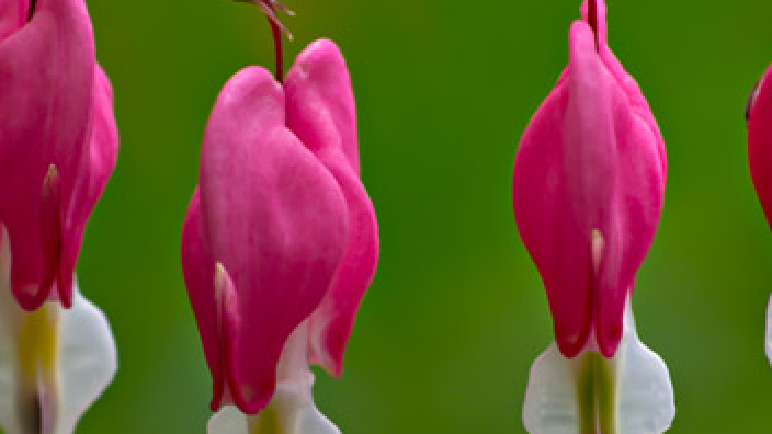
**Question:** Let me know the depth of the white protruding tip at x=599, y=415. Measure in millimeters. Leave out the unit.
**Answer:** 123

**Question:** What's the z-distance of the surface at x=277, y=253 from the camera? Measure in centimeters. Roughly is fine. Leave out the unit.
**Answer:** 12

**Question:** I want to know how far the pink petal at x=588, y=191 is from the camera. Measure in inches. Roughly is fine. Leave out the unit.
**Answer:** 5

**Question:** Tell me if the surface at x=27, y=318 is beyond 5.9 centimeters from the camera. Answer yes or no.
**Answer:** Yes.

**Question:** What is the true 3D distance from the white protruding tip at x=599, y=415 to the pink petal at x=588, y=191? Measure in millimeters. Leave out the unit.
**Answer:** 12

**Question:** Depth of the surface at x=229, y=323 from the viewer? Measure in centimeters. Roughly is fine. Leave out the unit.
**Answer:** 12

